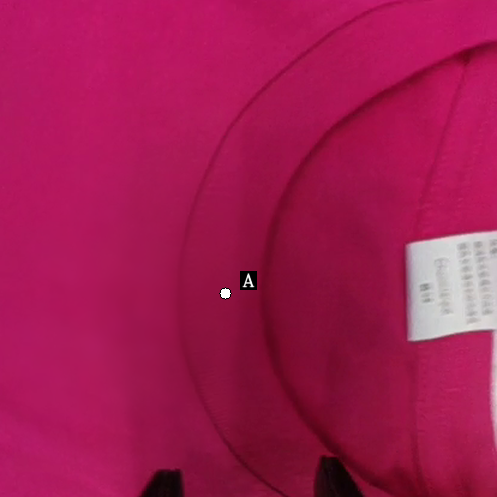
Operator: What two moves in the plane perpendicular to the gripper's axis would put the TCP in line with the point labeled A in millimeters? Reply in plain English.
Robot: Move 3 millimetres to the left and 37 millimetres up.
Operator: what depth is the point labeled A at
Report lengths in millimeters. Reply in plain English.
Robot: It's roughly 107 millimetres from the lens.
